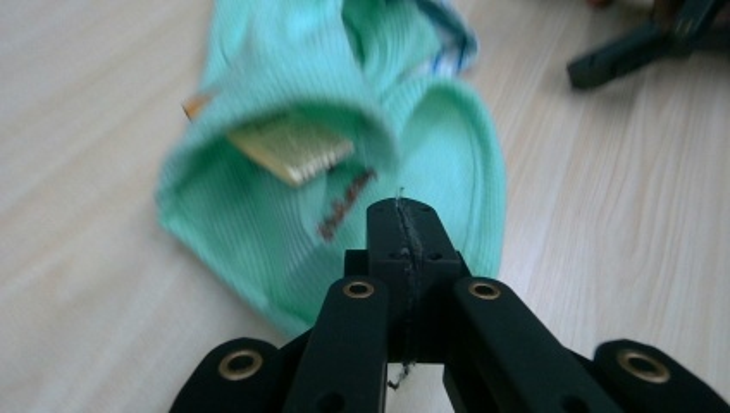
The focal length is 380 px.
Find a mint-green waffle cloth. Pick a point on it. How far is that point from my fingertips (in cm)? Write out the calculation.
Where the fingertips would meet: at (396, 231), depth ≈ 11.4 cm
Mint-green waffle cloth: at (312, 59), depth ≈ 12.5 cm
Ahead = object depth − fingertip depth = 12.5 − 11.4 = 1.1 cm
Right of the fingertips ≈ -2.7 cm
Down from the fingertips ≈ -5.7 cm
Distance = √(ahead² + right² + down²) = √(1.1² + (-2.7)² + (-5.7)²) = 6.4 cm
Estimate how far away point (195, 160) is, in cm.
12.9
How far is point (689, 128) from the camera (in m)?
0.206
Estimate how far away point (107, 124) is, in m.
0.159
